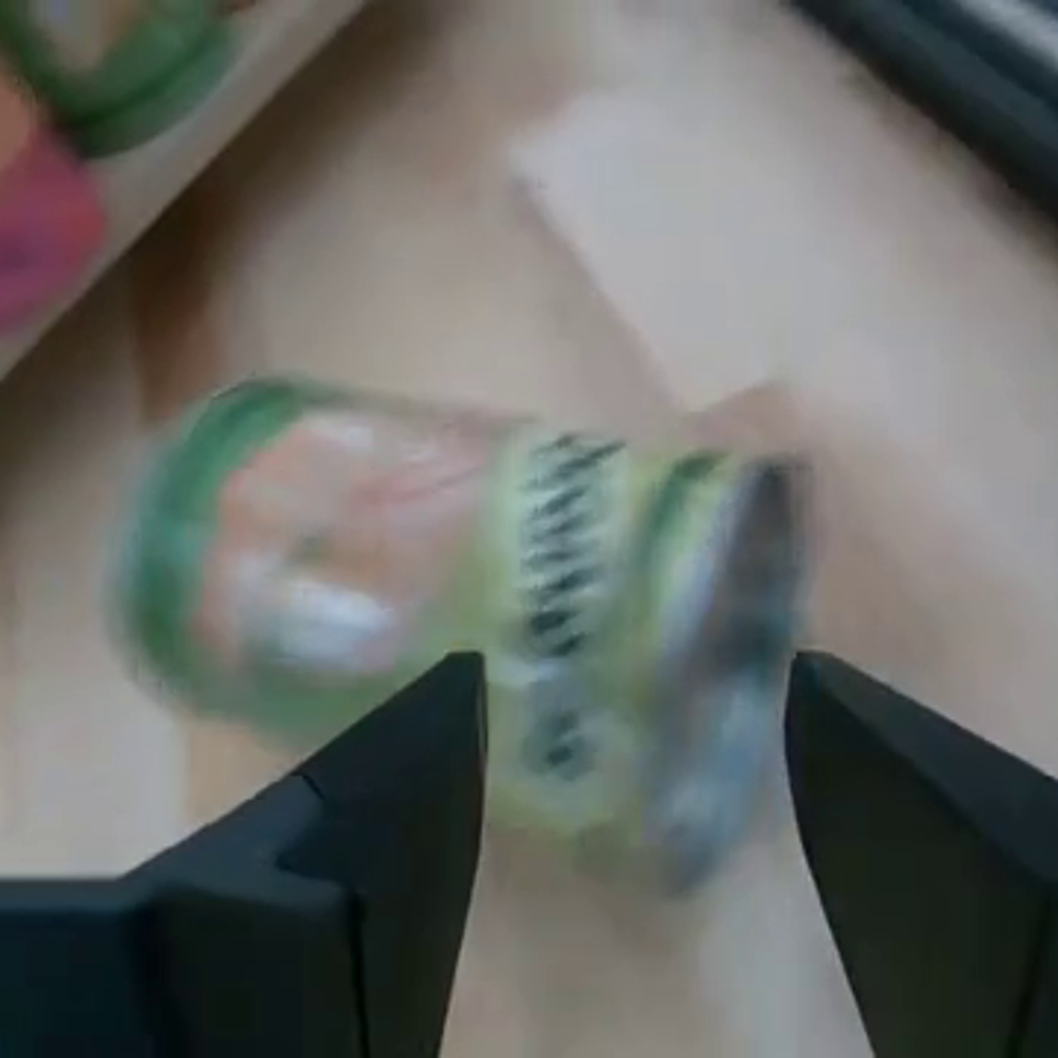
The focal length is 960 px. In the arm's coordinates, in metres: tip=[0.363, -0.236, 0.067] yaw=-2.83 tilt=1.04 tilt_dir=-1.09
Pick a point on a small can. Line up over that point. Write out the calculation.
Small can: at (371, 533)
Where the gripper would land: (674, 767)
Offset right in the image: about -0.039 m
Offset up in the image: about 0.032 m
Image right, in the arm's axes = (cos(yaw), sin(yaw)) = (cos(-2.83), sin(-2.83)) = (-0.952, -0.307)
Image up, in the arm's axes = (-sin(yaw), cos(yaw)) = (0.307, -0.952)
Move = offset right * image right + offset up * image up = -0.039 * (-0.952, -0.307) + 0.032 * (0.307, -0.952) = (0.047, -0.018) m
Target = tip + move = (0.363, -0.236) + (0.047, -0.018) = (0.410, -0.254) m
Length of the move = sqrt(0.047^2 + (-0.018)^2) = 0.050 m
Lined up already (within 0.02 m)? 0.050 >= 0.02, so no
